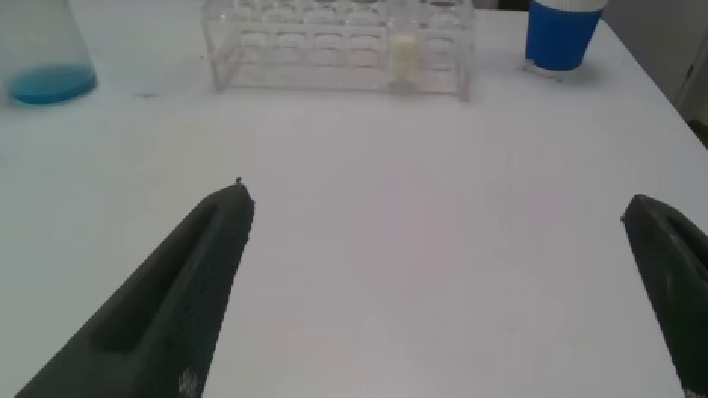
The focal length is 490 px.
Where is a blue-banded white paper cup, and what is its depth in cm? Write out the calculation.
Location: (568, 5)
Edge pixels: (530, 17), (597, 22)
Apparent span = sqrt((597 - 530)**2 + (22 - 17)**2) = 67 px
True span ~ 6.2 cm
Distance from the camera = focal length * true span / apparent span = 490 * 6.2 / 67 = 45.3 cm
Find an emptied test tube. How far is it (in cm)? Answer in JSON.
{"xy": [403, 76], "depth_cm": 45.9}
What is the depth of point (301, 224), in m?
0.329
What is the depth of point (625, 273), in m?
0.305
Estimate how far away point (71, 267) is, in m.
0.297
